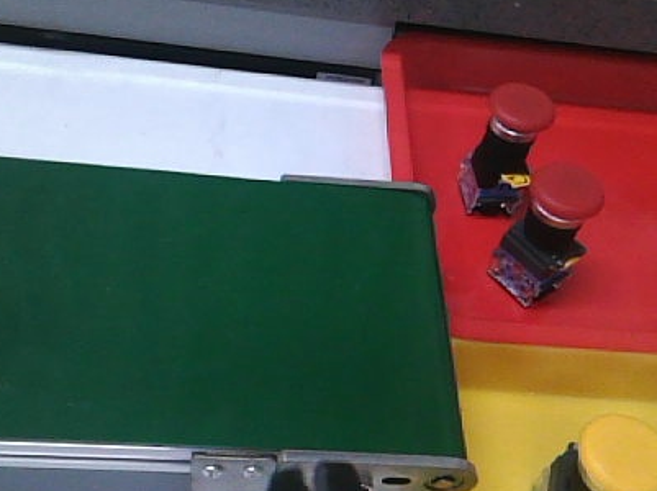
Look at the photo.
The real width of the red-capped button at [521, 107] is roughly 4 centimetres.
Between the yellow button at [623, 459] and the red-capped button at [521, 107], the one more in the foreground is the yellow button.
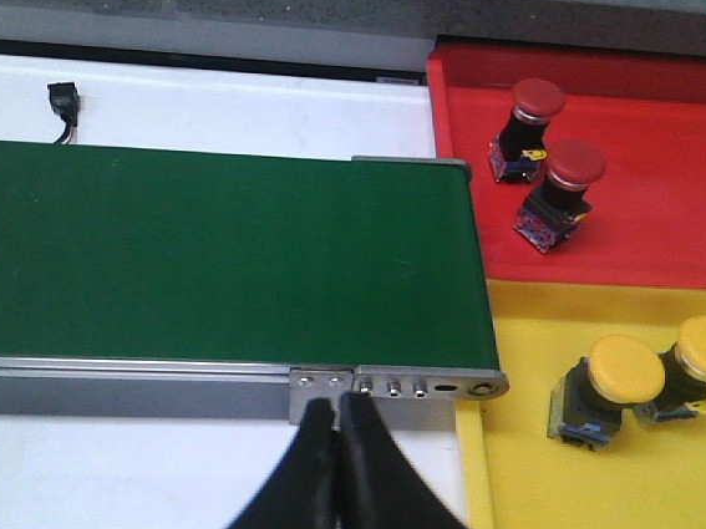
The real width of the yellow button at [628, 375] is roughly 4 centimetres.
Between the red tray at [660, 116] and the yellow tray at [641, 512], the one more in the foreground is the yellow tray.
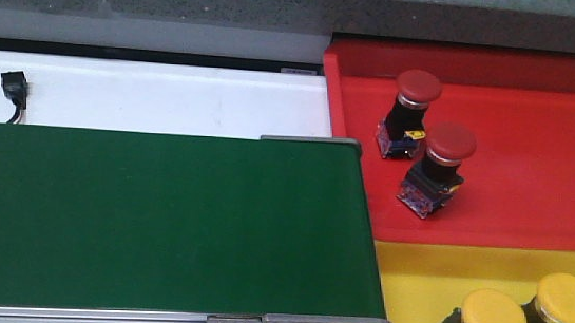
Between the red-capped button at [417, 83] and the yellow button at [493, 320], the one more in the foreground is the yellow button.
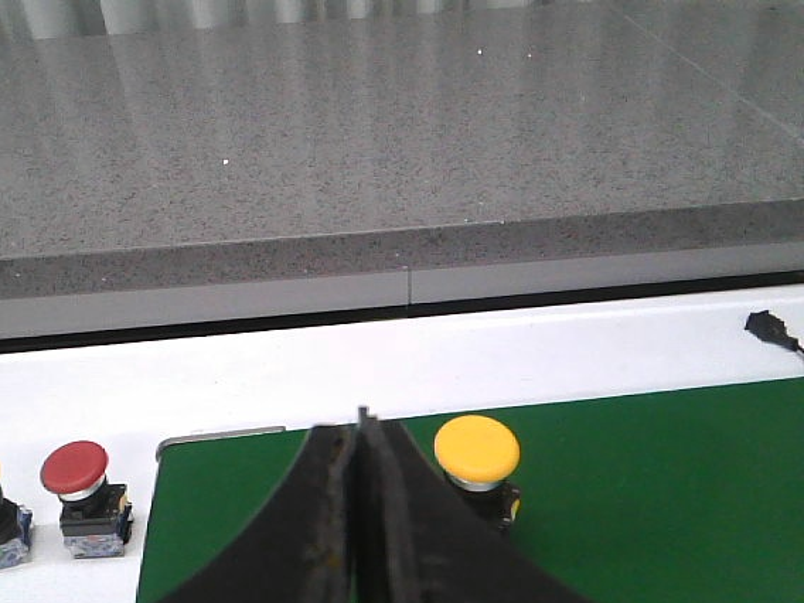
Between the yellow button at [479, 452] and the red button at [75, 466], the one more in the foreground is the yellow button.
